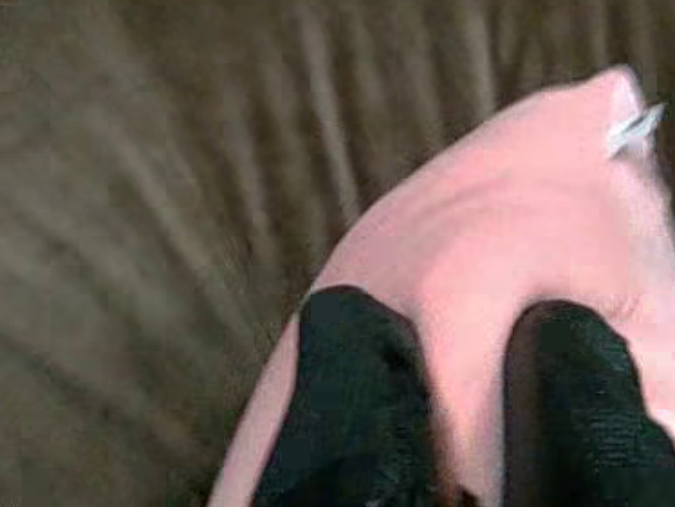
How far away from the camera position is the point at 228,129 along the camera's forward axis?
43.4 centimetres

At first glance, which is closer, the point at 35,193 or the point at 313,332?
the point at 313,332

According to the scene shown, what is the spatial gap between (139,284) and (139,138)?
0.082m

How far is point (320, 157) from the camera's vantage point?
446mm

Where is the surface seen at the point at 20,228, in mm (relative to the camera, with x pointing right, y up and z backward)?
(-159, 13, -384)

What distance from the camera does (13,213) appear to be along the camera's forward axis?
0.382 meters

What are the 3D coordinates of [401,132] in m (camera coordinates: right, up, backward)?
(0.040, 0.074, -0.447)

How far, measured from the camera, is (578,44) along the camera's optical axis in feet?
1.424

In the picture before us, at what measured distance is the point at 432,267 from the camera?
0.315ft

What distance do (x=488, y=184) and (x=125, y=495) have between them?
0.372 m

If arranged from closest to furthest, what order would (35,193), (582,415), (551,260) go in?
(582,415), (551,260), (35,193)

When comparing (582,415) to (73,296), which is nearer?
(582,415)

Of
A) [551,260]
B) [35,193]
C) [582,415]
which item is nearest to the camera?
[582,415]

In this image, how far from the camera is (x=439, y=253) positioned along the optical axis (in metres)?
0.099

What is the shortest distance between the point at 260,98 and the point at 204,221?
0.259 feet

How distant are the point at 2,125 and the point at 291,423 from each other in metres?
0.366

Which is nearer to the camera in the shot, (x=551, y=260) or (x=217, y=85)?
(x=551, y=260)

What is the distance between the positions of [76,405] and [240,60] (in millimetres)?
211

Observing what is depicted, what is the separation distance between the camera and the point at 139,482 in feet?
1.462

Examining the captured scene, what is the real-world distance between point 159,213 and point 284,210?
2.87 inches

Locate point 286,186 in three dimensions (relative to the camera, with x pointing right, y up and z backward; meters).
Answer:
(-0.030, 0.040, -0.448)

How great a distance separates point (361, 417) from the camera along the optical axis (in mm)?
64

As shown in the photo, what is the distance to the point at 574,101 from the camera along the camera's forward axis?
19.0 cm
